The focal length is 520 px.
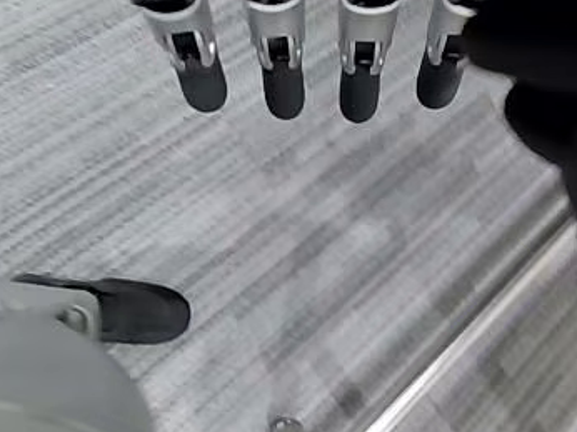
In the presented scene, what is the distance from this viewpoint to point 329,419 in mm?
636

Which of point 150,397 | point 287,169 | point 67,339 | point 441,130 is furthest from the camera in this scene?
point 441,130

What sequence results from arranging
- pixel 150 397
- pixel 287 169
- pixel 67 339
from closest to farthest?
pixel 67 339 < pixel 150 397 < pixel 287 169

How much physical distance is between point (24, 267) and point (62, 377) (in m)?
0.418

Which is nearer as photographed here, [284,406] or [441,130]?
[284,406]

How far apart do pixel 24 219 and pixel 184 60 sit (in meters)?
0.488

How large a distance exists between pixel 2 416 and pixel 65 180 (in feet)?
1.517

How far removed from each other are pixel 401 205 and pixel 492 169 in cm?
16.6

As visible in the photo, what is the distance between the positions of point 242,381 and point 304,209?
0.713ft

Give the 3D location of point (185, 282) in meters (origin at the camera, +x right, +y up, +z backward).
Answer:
(-0.114, -0.076, -0.609)

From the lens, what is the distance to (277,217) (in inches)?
25.35

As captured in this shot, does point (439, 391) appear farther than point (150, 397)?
Yes

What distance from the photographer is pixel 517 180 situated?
0.751m

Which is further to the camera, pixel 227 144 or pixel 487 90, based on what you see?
pixel 487 90

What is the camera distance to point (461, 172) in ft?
2.375

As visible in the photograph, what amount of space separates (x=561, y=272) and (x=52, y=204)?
0.693 m

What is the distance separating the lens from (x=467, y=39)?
0.212ft

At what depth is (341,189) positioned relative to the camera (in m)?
0.669

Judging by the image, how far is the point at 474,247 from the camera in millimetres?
718

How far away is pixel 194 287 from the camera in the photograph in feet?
2.003

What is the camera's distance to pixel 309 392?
2.076ft

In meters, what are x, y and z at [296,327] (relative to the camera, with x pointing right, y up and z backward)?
(0.010, -0.137, -0.636)

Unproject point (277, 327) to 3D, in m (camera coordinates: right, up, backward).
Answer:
(-0.012, -0.135, -0.631)
